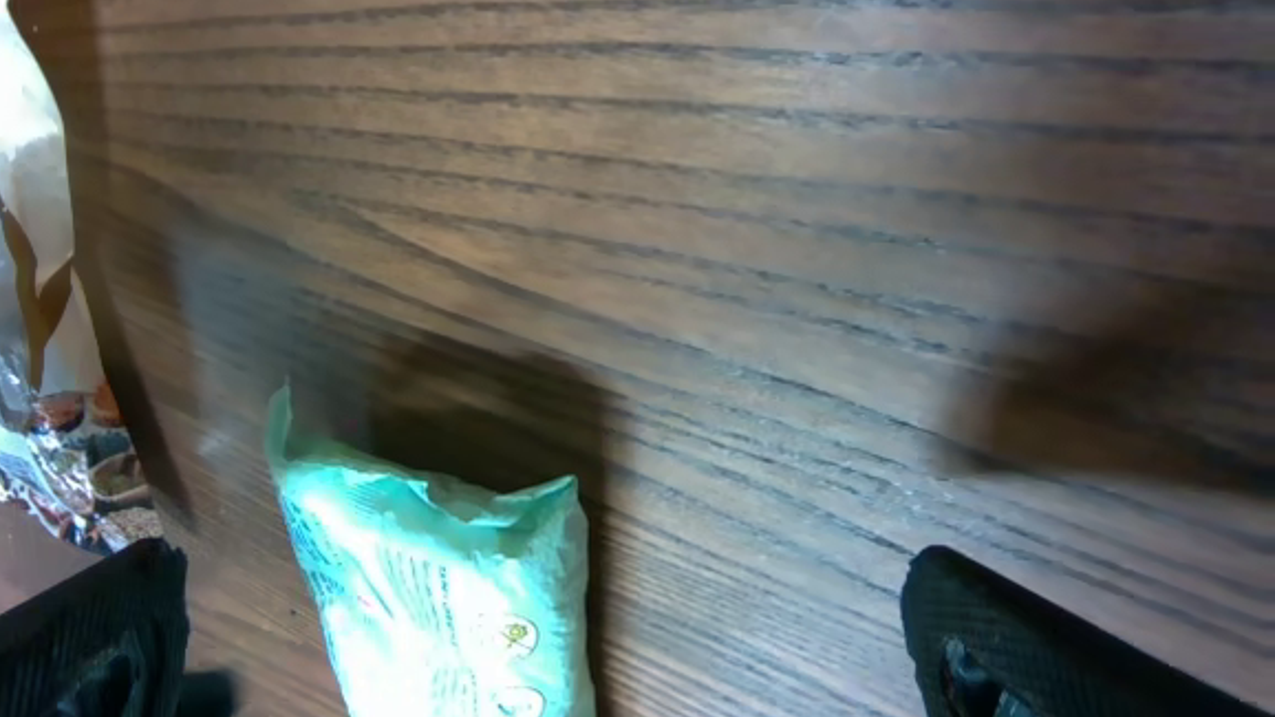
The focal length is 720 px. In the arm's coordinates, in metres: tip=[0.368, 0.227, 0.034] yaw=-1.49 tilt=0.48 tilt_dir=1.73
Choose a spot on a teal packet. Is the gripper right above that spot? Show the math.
Teal packet: pixel (444, 565)
Going straight down, the gripper lands at: (670, 424)
Gap right in the image ≈ -0.032 m
Gap up in the image ≈ -0.025 m
Image right, in the arm's axes = (cos(yaw), sin(yaw)) = (cos(-1.49), sin(-1.49)) = (0.081, -0.997)
Image up, in the arm's axes = (-sin(yaw), cos(yaw)) = (0.997, 0.081)
Move = gap right · image right + gap up · image up = -0.032 · (0.081, -0.997) + (-0.025) · (0.997, 0.081) = (-0.028, 0.030) m
New position = tip + move = (0.368, 0.227) + (-0.028, 0.030) = (0.340, 0.257) m
Length of the move = √((-0.028)² + 0.030²) = 0.041 m
Lined up (within 0.02 m)? 0.041 ≥ 0.02, so no
